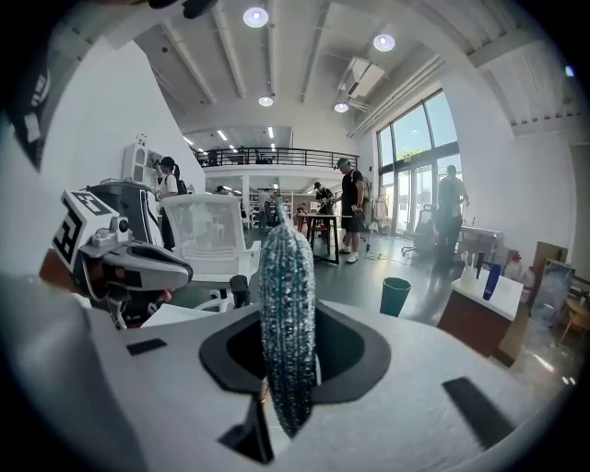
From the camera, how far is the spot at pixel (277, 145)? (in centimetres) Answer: About 548.5 centimetres
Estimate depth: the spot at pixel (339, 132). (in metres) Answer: About 5.104 metres
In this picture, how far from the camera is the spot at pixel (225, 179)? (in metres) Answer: About 5.406 metres
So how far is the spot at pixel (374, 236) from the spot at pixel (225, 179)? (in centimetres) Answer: About 628.3 centimetres
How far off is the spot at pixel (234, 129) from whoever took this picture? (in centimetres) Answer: About 468.9 centimetres
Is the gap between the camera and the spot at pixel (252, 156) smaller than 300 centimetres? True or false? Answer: False
